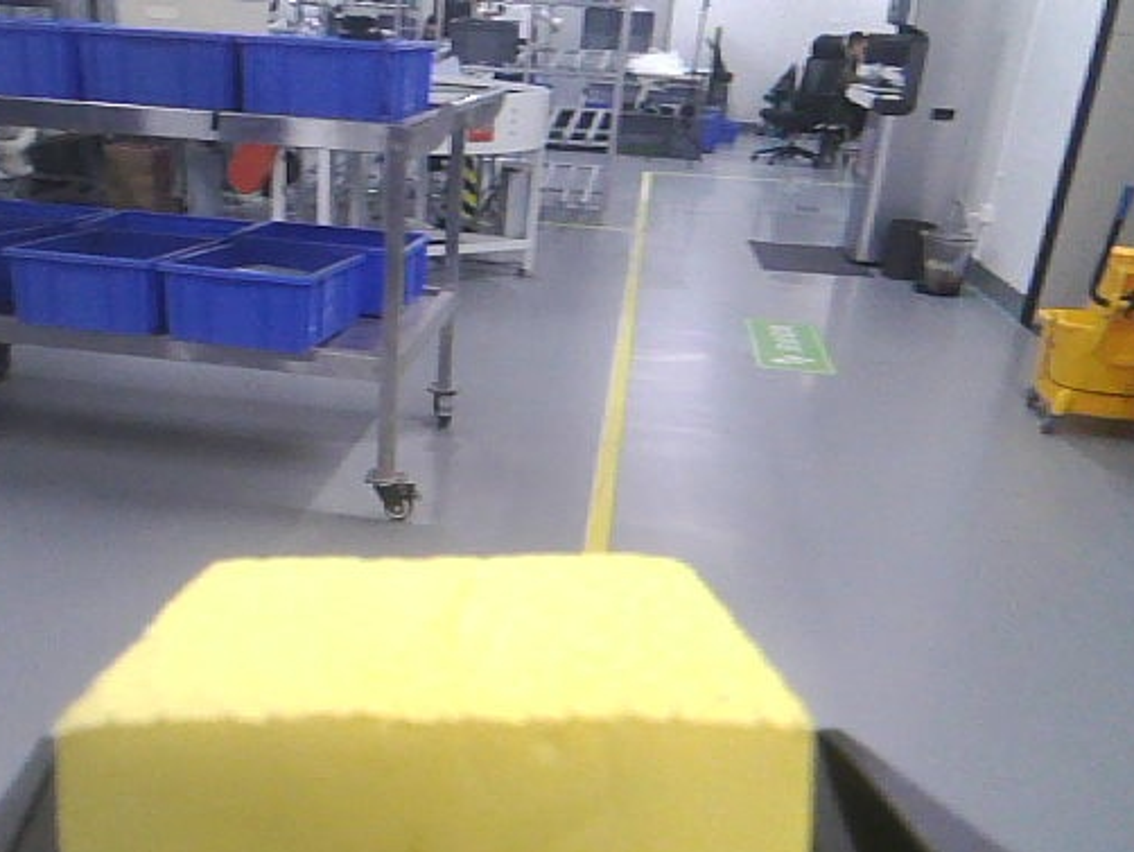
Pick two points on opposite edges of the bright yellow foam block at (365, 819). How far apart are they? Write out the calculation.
Real size ≈ 5.1 cm
Edges: (59, 819), (809, 819)
Size in the image = 809 - 59 = 750 px
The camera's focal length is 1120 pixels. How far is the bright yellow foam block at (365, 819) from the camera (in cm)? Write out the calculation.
Distance from the camera = focal length × real size / size in the image = 1120 × 5.1 / 750 = 7.6 cm
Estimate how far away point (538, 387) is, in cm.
348.7
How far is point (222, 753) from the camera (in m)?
0.072
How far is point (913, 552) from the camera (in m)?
2.470
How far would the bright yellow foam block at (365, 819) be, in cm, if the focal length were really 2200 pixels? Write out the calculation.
Distance from the camera = focal length × real size / size in the image = 2200 × 5.1 / 750 = 15.0 cm
